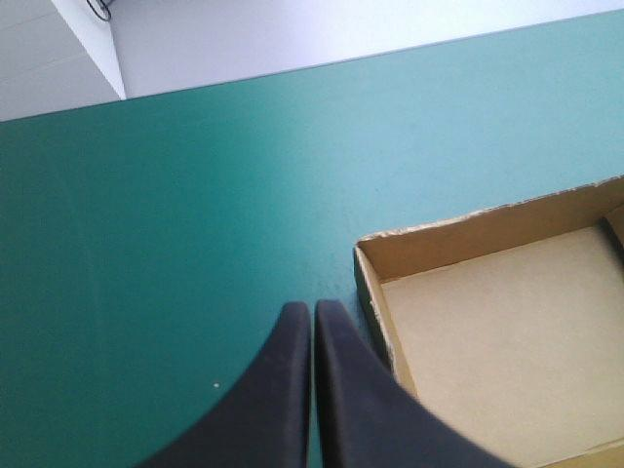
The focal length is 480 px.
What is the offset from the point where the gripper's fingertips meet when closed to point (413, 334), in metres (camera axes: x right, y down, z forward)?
(0.098, 0.086, 0.336)

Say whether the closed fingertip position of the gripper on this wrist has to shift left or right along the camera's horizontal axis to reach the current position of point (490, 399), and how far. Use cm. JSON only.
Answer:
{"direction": "right", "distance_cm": 15.7}

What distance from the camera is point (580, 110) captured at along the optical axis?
539 mm

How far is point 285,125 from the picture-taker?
1.906ft

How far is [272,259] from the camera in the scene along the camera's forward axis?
0.507 m

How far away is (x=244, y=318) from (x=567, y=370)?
11.74 inches

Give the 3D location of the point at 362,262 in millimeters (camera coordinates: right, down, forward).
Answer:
(43, 42, 384)

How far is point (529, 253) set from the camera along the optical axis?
1.563 ft

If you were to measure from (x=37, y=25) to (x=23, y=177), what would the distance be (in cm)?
39.7

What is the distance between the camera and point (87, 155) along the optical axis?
23.54 inches

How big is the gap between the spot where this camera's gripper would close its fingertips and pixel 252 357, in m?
0.366

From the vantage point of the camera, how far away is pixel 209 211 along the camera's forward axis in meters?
0.542

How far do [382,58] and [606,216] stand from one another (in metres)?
0.309

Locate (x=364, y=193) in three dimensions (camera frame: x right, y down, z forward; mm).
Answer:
(61, -18, 528)

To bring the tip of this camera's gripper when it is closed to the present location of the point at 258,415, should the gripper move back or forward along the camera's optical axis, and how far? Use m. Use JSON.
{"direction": "back", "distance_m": 0.049}

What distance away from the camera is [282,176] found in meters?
0.550

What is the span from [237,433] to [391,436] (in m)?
0.021

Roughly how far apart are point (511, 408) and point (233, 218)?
32.5cm

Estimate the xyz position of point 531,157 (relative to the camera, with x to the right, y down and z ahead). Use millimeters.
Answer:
(240, -56, 522)

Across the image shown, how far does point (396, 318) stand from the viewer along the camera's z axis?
464 millimetres

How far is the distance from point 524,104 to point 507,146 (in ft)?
0.198

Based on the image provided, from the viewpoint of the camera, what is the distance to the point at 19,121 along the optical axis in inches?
25.10
